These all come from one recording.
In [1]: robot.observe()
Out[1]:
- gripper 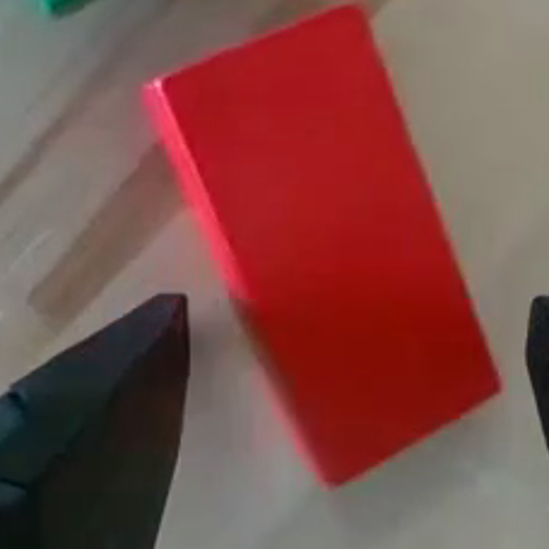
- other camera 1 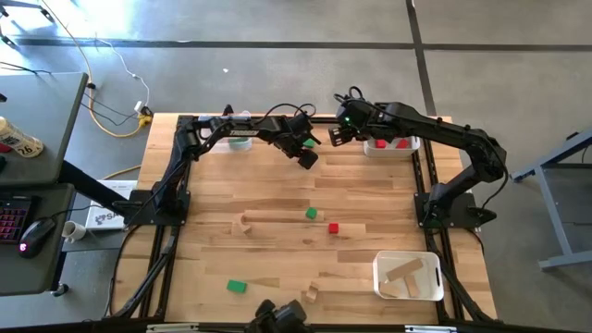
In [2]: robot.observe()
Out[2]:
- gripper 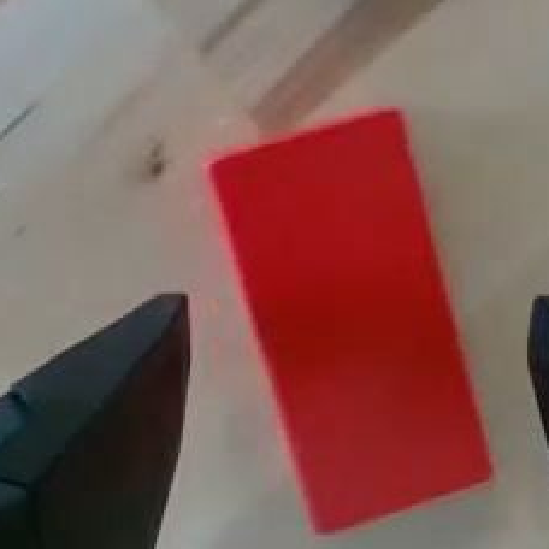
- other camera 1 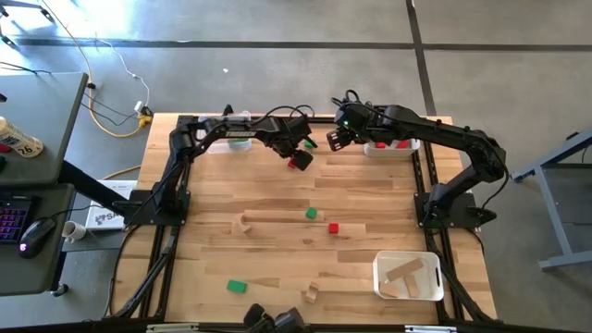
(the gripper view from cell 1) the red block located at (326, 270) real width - 3.0 cm
